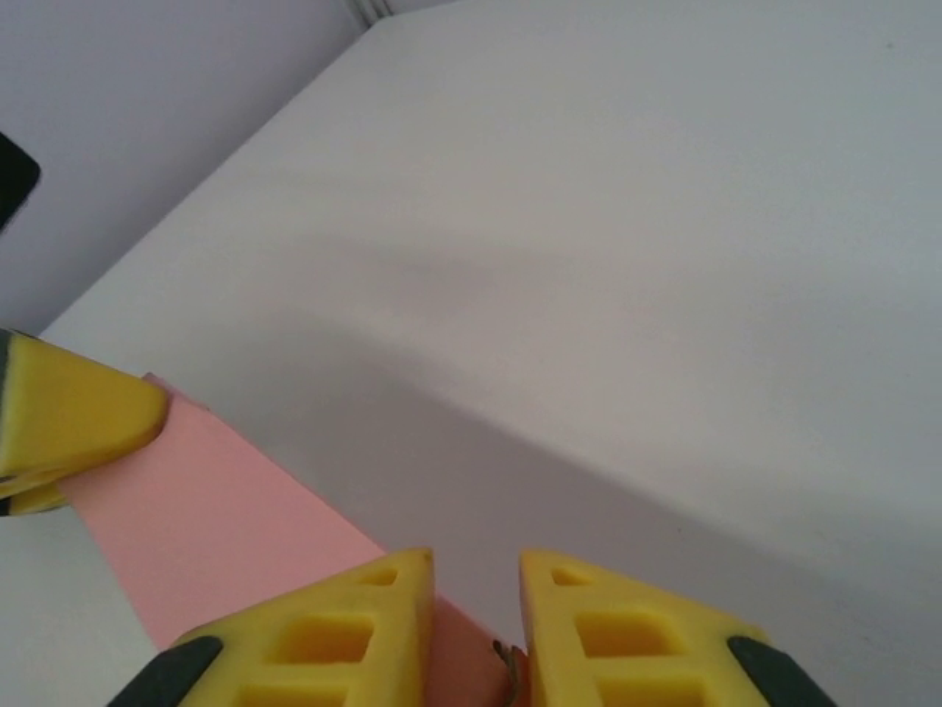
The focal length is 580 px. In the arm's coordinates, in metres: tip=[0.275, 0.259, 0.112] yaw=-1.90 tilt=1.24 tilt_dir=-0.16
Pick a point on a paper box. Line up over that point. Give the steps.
Paper box: pixel (221, 516)
Where the gripper would land: (639, 696)
Error right in the picture ≈ -0.068 m
Error up in the picture ≈ 0.025 m
Picture right, in the arm's axes = (cos(yaw), sin(yaw)) = (cos(-1.90), sin(-1.90)) = (-0.323, -0.946)
Picture up, in the arm's axes = (-sin(yaw), cos(yaw)) = (0.946, -0.323)
Move = error right * picture right + error up * picture up = -0.068 * (-0.323, -0.946) + 0.025 * (0.946, -0.323) = (0.046, 0.056) m
New position = tip + move = (0.275, 0.259) + (0.046, 0.056) = (0.321, 0.315) m
Length of the move = sqrt(0.046^2 + 0.056^2) = 0.072 m
Lined up already (within 0.02 m)? 0.072 >= 0.02, so no
